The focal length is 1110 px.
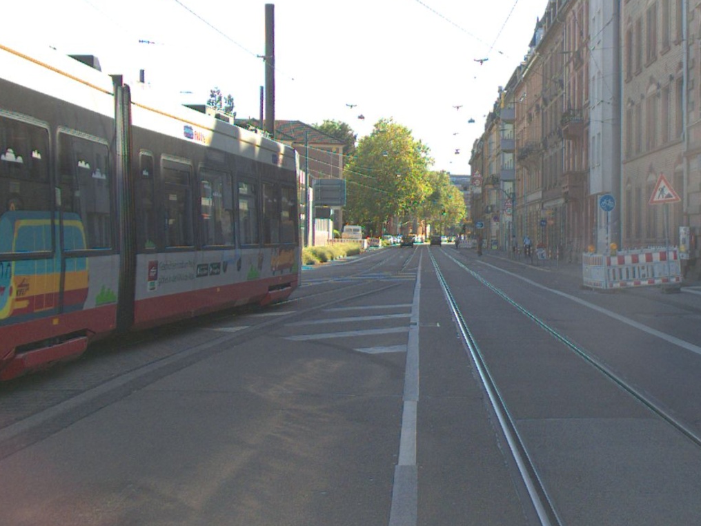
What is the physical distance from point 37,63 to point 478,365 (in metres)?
5.76

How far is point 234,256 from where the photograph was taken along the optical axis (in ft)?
63.2

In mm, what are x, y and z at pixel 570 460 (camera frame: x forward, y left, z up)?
(7558, -1503, -1289)

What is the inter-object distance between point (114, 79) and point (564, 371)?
6.30 m

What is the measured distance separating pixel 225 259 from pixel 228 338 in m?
2.77

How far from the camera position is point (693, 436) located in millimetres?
8400

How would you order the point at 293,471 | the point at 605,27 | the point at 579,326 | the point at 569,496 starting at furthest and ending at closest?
the point at 605,27 > the point at 579,326 > the point at 293,471 > the point at 569,496

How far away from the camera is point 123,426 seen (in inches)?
360

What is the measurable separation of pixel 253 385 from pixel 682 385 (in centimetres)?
438

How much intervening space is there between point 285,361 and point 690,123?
25.7m

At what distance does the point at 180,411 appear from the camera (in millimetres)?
9772

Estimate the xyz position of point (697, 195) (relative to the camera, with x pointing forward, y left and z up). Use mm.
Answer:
(35000, -11198, 2080)

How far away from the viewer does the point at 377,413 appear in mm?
9561

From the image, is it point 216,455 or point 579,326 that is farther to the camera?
point 579,326

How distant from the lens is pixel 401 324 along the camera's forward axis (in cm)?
1908

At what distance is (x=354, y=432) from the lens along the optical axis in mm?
8761

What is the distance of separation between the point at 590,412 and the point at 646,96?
35.6 m

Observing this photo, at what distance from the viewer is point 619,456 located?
7.70m

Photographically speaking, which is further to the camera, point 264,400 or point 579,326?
point 579,326

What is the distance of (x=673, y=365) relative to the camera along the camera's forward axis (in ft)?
42.7

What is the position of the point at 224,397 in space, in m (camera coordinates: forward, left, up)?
(10.45, 1.14, -1.18)

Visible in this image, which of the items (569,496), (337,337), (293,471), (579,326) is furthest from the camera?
(579,326)
